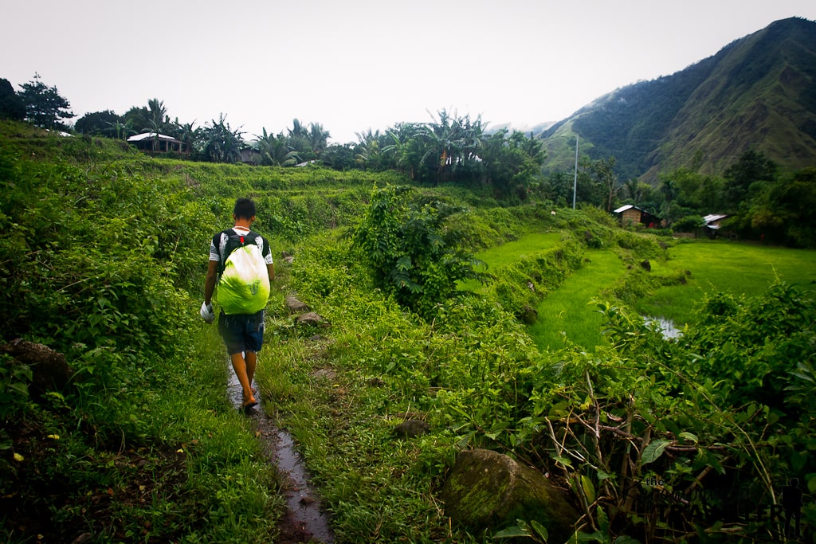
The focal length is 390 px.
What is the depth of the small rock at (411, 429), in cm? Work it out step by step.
Edges: (393, 430), (430, 430)
Physical size ≈ 27.2 cm
Apparent size = 430 − 393 = 37 px
Depth = focal length × physical size ÷ apparent size = 390 × 27.2 ÷ 37 = 286.7 cm
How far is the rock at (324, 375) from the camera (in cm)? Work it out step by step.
Edges: (313, 372), (335, 375)
Physical size ≈ 22.7 cm
Apparent size = √((335 − 313)² + (375 − 372)²) = 22 px
Depth = focal length × physical size ÷ apparent size = 390 × 22.7 ÷ 22 = 402.4 cm
